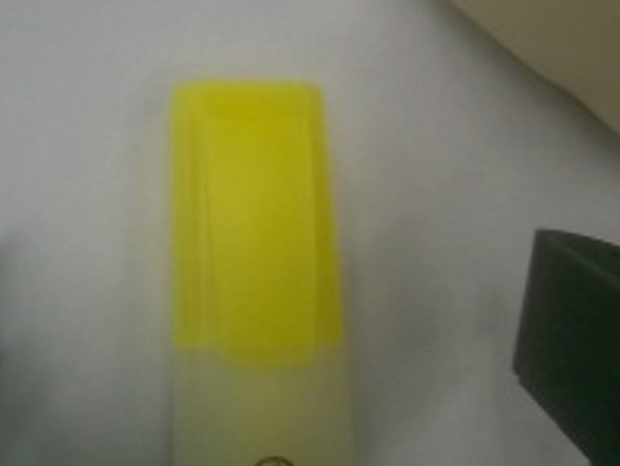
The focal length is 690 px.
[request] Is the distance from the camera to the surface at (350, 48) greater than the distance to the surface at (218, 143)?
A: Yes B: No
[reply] A
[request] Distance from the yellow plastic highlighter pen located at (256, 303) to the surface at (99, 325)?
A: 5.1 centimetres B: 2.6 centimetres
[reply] B
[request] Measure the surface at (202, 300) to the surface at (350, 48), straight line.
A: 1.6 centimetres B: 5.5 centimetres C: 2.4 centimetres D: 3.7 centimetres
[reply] B
